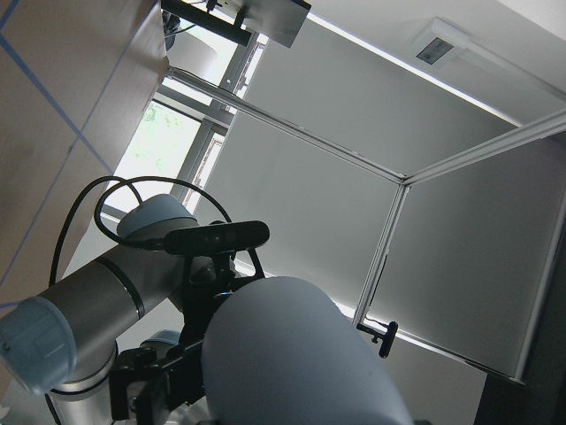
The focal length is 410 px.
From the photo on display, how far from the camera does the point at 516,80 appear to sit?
2.567 m

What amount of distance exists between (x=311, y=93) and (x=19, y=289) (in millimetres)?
2117

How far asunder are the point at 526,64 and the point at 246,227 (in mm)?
2690

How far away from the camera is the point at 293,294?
7.61 inches

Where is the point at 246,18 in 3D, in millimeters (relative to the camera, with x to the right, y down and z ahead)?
(-101, -541, 1133)

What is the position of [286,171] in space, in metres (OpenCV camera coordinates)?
(0.019, -0.267, 2.558)

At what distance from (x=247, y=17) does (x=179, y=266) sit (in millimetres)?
907

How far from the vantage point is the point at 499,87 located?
8.805 feet

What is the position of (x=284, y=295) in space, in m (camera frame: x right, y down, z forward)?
(0.001, 0.038, 0.192)

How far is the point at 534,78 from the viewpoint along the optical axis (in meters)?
2.492

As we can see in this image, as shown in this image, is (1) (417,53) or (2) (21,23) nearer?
(2) (21,23)

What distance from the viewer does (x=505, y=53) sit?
7.872 feet

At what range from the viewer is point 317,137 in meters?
1.437

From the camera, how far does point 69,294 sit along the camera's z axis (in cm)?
38.6

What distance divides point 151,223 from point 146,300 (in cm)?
8.1

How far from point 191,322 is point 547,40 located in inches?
102.77

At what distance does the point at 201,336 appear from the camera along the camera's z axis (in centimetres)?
29.5

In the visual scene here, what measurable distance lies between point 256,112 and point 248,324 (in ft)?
4.157

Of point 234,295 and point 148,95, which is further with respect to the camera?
point 148,95

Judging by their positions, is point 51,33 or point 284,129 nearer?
point 51,33

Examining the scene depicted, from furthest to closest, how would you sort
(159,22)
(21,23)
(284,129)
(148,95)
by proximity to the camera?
(284,129), (148,95), (159,22), (21,23)

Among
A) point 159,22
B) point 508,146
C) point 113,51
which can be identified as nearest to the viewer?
point 113,51

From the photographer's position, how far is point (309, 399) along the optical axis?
5.52 inches
